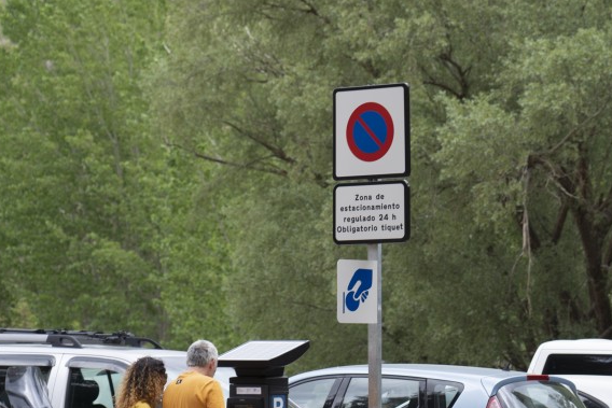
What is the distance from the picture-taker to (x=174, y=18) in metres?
31.9

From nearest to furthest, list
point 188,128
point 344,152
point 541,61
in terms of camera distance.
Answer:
point 344,152
point 541,61
point 188,128

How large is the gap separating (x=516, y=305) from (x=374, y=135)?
59.9 ft

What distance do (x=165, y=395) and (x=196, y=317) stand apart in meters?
26.2

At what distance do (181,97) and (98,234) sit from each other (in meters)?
10.9

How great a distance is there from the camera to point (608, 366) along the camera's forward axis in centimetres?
1718

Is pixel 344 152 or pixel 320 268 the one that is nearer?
pixel 344 152

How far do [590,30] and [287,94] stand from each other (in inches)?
231

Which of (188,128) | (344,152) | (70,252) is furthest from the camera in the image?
(70,252)

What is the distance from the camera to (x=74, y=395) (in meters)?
12.9

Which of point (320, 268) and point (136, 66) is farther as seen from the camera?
point (136, 66)

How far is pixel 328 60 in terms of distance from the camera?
91.0 ft

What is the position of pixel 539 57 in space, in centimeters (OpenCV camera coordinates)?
(364, -229, 2371)

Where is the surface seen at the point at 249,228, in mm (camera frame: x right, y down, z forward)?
(-1100, 483, 29752)

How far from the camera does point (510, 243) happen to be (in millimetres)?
27413

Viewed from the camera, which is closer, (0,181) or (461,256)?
(461,256)

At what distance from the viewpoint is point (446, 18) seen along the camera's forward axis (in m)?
25.5

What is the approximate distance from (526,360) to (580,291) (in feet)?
5.31

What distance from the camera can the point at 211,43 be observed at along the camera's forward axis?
97.6 feet

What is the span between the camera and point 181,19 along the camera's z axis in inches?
1233

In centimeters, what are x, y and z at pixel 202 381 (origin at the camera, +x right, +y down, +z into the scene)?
(-68, 117, 1006)

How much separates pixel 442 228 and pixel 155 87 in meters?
7.71

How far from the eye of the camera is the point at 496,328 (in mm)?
27414
